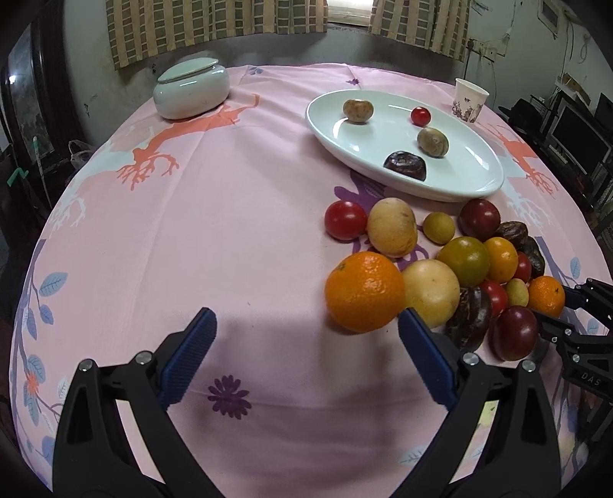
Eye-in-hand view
The red tomato at [345, 218] is the target. Which way does the round white plate at [469, 172] have to move in the image to reach it, right or left?
Answer:
left
Compared to the round white plate at [469, 172], is the orange at [364, 289] down or up on screen?
Answer:
down
Does the width of the orange at [364, 289] fall short of 2.1 cm?
Answer:
nope
Direction check: does moving the round white plate at [469, 172] to the orange at [364, 289] mean going left or right in the image?
Answer:
left
Using the round white plate at [469, 172] as the baseline, is the orange at [364, 289] closer to the camera or farther from it?
Answer:
closer
Is the pale yellow fruit at [390, 227] closer to the camera or farther from it than the round white plate at [469, 172]?
Answer:
closer
What displacement of the pale yellow fruit at [390, 227], in camera-frame left/right, up/down and forward/back, would make it coincide with the red tomato at [345, 218]? A rough figure will do.
Answer:
left by 3 cm, up by 1 cm and forward by 2 cm
